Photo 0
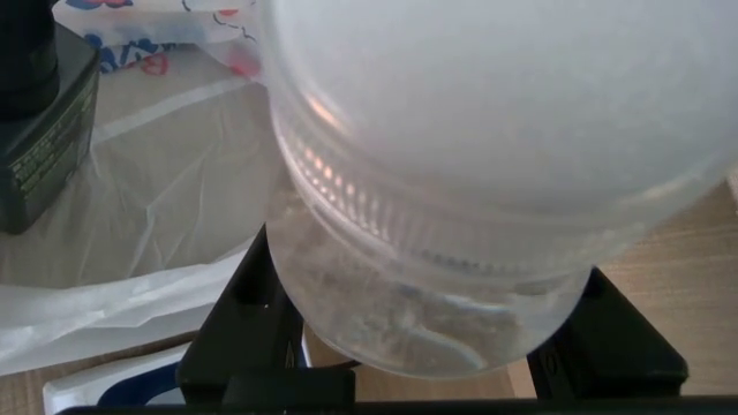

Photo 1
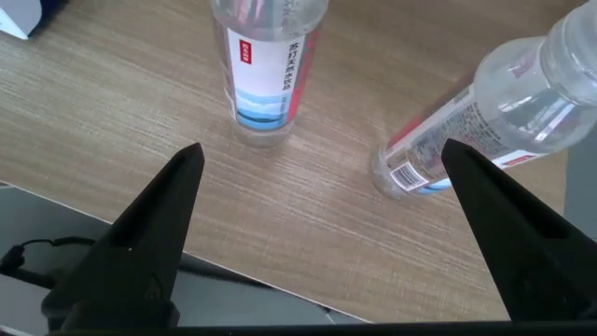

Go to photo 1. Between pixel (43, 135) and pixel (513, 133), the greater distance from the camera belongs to pixel (43, 135).
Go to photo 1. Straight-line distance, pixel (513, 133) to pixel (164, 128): 26 centimetres.
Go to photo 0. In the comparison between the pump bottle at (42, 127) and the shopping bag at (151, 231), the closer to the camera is the pump bottle.
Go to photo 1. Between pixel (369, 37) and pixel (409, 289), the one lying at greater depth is pixel (369, 37).
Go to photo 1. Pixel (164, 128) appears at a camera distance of 28 centimetres.
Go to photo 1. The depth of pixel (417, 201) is 30 centimetres.
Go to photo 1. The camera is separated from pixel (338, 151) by 30 centimetres.
